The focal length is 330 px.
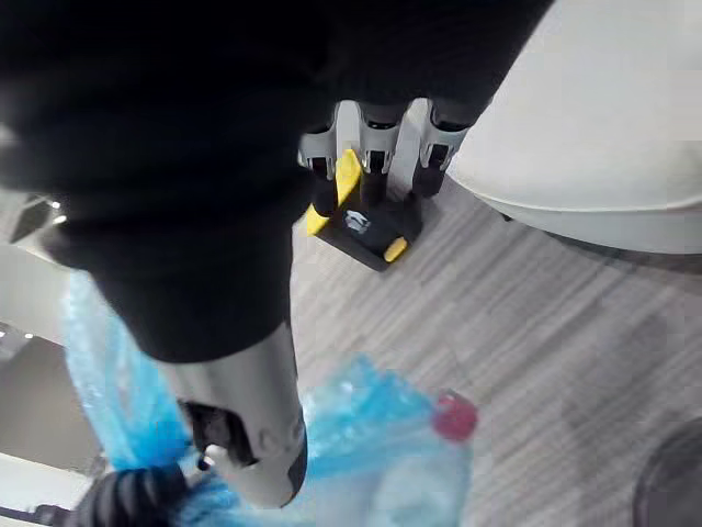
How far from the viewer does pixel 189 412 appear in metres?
0.08

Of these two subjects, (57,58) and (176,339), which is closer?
(57,58)

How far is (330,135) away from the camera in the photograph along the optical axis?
0.13 metres

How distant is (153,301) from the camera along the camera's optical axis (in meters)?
0.06

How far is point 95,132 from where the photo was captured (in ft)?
0.15

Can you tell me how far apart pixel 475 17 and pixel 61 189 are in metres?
0.08

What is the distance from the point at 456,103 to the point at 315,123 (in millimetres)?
64

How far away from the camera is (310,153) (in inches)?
5.42

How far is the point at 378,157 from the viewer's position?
165 millimetres

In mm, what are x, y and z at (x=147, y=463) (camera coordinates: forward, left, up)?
(221, 130, -126)

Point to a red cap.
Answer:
(452,417)

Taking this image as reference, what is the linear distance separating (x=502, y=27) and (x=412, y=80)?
0.068ft

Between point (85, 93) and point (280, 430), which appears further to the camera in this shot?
point (280, 430)

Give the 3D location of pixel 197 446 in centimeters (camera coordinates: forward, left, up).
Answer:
(8.2, 3.6, -4.2)

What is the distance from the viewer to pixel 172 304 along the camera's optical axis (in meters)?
0.06

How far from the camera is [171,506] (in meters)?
0.21

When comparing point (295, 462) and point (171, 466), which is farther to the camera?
point (171, 466)

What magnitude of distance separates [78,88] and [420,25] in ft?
0.18
